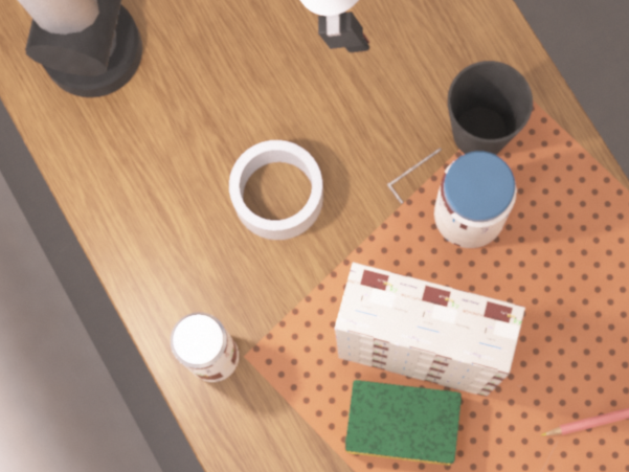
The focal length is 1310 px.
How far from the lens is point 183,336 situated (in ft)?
4.050

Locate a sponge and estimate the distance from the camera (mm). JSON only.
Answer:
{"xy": [403, 422], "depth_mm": 1304}

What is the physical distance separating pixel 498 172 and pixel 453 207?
0.056 metres

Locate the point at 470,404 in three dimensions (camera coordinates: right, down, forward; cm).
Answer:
(16.0, 17.3, 134.4)

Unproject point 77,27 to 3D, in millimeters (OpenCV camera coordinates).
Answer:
(-232, -205, 1299)

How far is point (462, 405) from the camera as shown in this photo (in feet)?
4.409

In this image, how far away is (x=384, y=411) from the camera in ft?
4.287

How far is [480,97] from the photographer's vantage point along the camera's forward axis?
4.542 ft

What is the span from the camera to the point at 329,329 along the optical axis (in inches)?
53.76

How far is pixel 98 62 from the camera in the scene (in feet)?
4.348

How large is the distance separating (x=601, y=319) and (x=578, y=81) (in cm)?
101.9

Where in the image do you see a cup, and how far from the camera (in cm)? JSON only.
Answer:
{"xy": [488, 106], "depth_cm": 140.1}

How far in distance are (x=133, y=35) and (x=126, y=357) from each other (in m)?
0.924

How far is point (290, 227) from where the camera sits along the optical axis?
1.342m

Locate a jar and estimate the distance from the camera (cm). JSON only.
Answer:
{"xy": [474, 199], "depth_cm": 125.9}

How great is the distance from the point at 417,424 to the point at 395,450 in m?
0.034

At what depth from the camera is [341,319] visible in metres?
1.149
